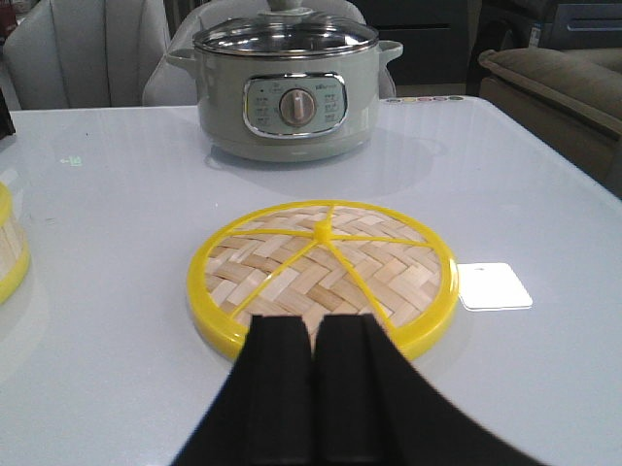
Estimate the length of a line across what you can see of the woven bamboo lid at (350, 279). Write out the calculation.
Actual size ≈ 21.1 cm
Opposite edges: (188, 278), (457, 280)
Size in the image = sqrt((457 - 188)^2 + (280 - 278)^2) = 269 px
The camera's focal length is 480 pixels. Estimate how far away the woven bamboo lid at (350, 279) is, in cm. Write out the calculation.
Distance = focal length * actual size / size in the image = 480 * 21.1 / 269 = 37.7 cm
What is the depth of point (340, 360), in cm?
9.4
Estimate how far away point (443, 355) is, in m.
0.331
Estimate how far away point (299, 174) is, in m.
0.594
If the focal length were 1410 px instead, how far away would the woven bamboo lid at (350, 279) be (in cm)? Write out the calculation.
Distance = focal length * actual size / size in the image = 1410 * 21.1 / 269 = 110.6 cm
